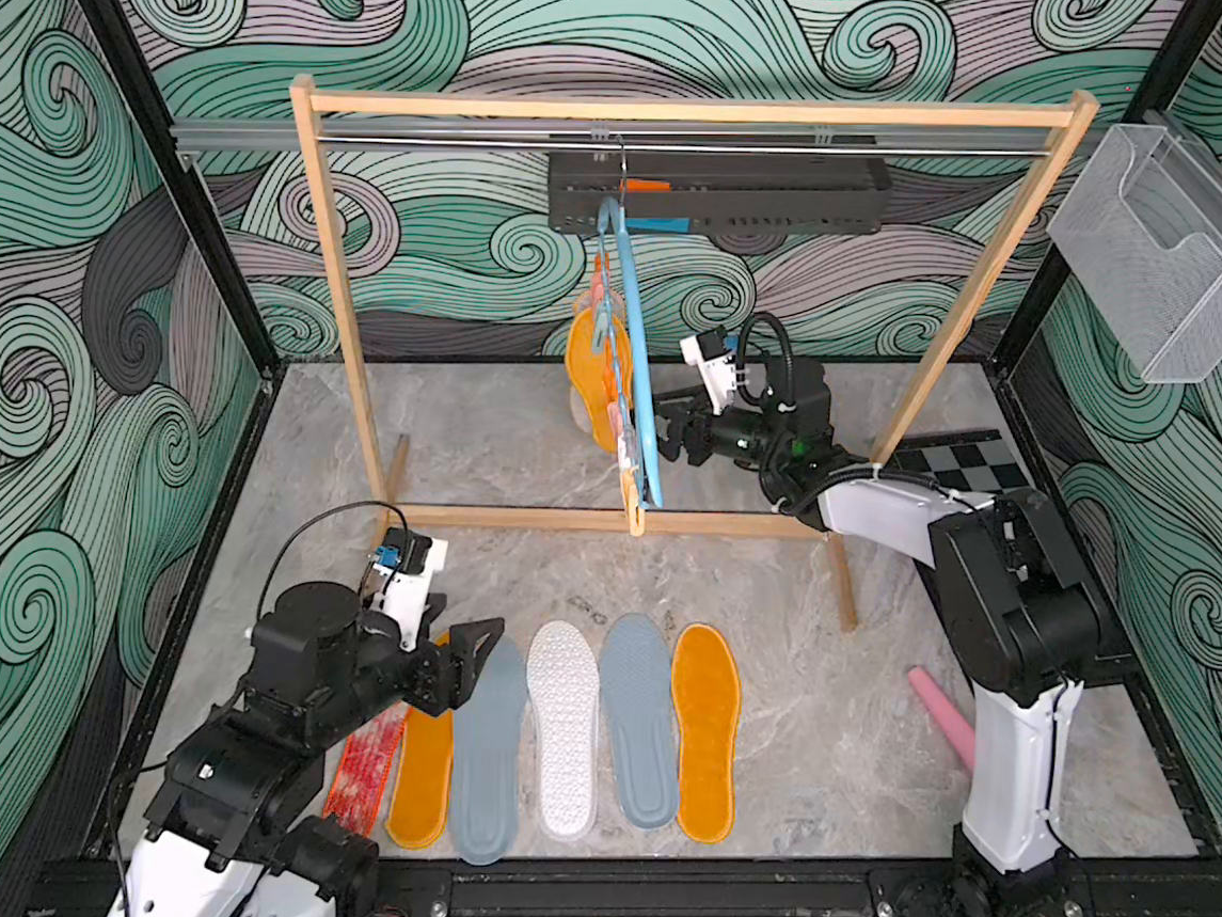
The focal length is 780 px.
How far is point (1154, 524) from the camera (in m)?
0.955
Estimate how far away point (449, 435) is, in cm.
115.3
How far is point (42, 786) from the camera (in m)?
0.777
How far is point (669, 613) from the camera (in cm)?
96.4
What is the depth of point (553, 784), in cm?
82.4
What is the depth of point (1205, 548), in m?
0.878
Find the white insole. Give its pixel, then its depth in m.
(564, 680), 0.897 m
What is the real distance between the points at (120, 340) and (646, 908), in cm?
85.2
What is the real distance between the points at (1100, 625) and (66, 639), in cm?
95.7
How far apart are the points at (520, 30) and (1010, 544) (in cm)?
74.6
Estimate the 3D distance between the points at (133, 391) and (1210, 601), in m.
1.270
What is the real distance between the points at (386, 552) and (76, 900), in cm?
53.9
